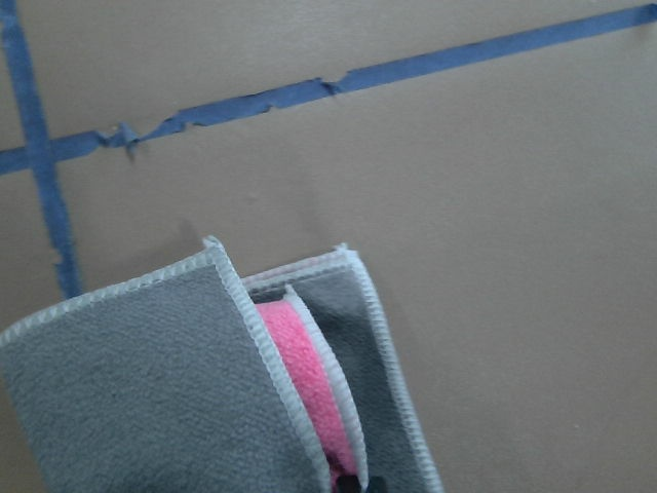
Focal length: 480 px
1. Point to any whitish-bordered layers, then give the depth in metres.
(133, 380), 0.17 m
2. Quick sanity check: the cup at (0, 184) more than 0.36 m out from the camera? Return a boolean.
no cup in this image
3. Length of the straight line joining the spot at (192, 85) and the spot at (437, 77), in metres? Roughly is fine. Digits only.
0.12
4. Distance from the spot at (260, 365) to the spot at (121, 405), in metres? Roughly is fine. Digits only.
0.05
